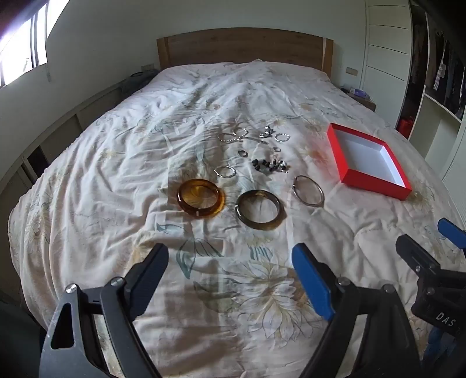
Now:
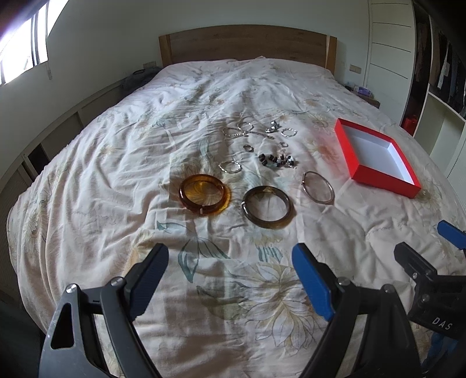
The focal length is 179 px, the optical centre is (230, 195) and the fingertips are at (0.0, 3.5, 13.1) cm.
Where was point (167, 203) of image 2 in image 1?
[166, 206]
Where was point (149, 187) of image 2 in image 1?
[149, 191]
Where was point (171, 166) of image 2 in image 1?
[169, 171]
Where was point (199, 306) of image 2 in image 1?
[195, 300]
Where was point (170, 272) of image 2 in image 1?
[169, 269]
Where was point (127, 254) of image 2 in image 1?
[129, 253]
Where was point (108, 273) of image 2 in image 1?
[111, 272]
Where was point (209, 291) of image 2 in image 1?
[205, 286]
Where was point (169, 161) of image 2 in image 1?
[168, 166]
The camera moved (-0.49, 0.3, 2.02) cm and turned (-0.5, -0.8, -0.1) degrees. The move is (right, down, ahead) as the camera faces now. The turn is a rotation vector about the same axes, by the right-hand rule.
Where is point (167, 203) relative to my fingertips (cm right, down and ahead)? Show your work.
Match in image 1: (166, 206)
Lens distortion: small
Without the rotation = (166, 206) rotated by (0.5, 0.8, 0.1) degrees = (169, 204)
Disparity in x = 169 − 167 = 2 px, too small to triangulate
Depth ≈ 24.6 cm
Right of the camera ≈ -9.0 cm
Down from the camera ≈ 1.1 cm
Offset = (right, down, depth) − fingertips = (-9.0, 1.1, 24.6) − (0.0, 3.5, 13.1) = (-9.0, -2.4, 11.5) cm
Is that point where the fingertips would close? no
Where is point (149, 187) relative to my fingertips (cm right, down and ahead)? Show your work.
Match in image 1: (149, 191)
Lens distortion: small
Without the rotation = (149, 191) rotated by (0.5, 0.8, 0.1) degrees = (152, 189)
Disparity in x = 152 − 149 = 3 px, too small to triangulate
Depth ≈ 27.8 cm
Right of the camera ≈ -13.5 cm
Down from the camera ≈ -1.5 cm
Offset = (right, down, depth) − fingertips = (-13.5, -1.5, 27.8) − (0.0, 3.5, 13.1) = (-13.5, -5.0, 14.7) cm
Is that point where the fingertips would close? no
